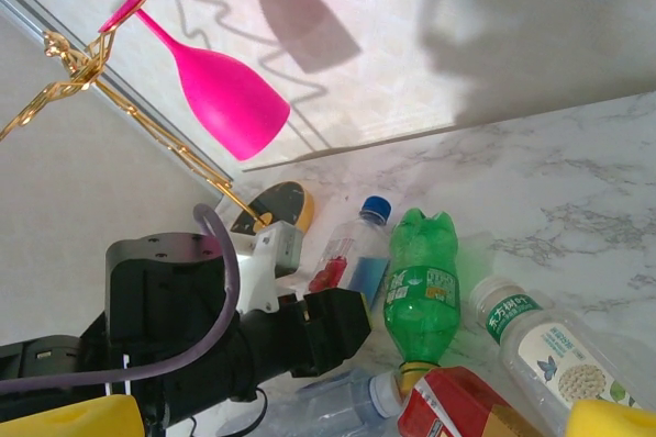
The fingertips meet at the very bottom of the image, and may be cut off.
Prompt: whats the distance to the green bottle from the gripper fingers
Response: 24.3 centimetres

